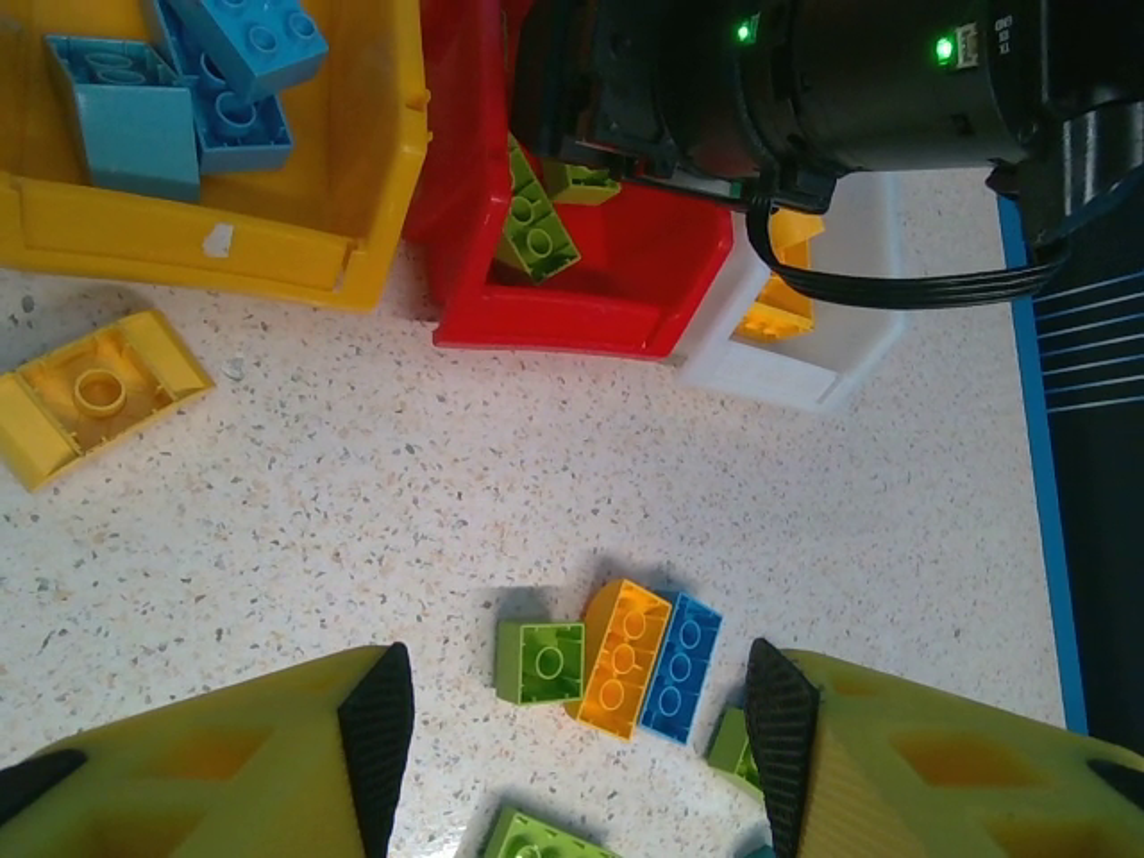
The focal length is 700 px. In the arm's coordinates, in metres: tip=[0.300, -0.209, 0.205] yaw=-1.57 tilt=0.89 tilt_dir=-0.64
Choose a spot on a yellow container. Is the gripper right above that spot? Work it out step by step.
Yellow container: pixel (181, 242)
Going straight down, the gripper lands at: (261, 611)
Gap right in the image ≈ -0.042 m
Gap up in the image ≈ 0.115 m
Image right, in the arm's axes = (cos(yaw), sin(yaw)) = (cos(-1.57), sin(-1.57)) = (0.001, -1.000)
Image up, in the arm's axes = (-sin(yaw), cos(yaw)) = (1.000, 0.001)
Move = gap right × image right + gap up × image up = -0.042 × (0.001, -1.000) + 0.115 × (1.000, 0.001) = (0.115, 0.042) m
Target = tip + move = (0.300, -0.209) + (0.115, 0.042) = (0.415, -0.167) m
Distance to move = √(0.115² + 0.042²) = 0.122 m
Lined up (within 0.02 m)? 0.122 ≥ 0.02, so no
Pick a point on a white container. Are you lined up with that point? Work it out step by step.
White container: pixel (769, 367)
Going straight down, the gripper lands at: (261, 611)
Gap right in the image ≈ 0.226 m
Gap up in the image ≈ 0.119 m
Image right, in the arm's axes = (cos(yaw), sin(yaw)) = (cos(-1.57), sin(-1.57)) = (0.001, -1.000)
Image up, in the arm's axes = (-sin(yaw), cos(yaw)) = (1.000, 0.001)
Move = gap right × image right + gap up × image up = 0.226 × (0.001, -1.000) + 0.119 × (1.000, 0.001) = (0.119, -0.226) m
Target = tip + move = (0.300, -0.209) + (0.119, -0.226) = (0.419, -0.435) m
Distance to move = √(0.119² + (-0.226)²) = 0.255 m
Lined up (within 0.02 m)? 0.255 ≥ 0.02, so no
